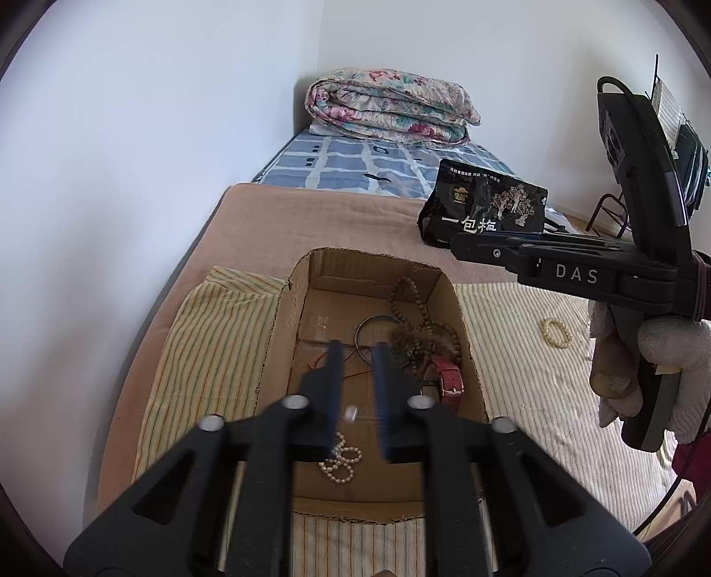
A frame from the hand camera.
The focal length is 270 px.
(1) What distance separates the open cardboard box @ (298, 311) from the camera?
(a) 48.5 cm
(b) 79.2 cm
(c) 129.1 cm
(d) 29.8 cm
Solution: d
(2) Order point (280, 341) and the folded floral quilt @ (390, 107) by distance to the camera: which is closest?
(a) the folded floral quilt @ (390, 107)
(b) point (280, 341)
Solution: b
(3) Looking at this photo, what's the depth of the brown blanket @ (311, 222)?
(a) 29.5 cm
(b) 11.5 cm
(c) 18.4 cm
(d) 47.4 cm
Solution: d
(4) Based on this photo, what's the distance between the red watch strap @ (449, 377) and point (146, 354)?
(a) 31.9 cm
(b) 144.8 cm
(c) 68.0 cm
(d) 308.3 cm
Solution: a
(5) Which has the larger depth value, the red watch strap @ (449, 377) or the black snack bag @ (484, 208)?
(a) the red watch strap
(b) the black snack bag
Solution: b
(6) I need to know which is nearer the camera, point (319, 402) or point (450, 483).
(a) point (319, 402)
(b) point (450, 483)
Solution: b
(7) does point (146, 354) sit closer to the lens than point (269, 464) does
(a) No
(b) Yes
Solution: a
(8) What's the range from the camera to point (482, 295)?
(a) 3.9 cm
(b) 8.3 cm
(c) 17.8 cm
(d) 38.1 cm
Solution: d
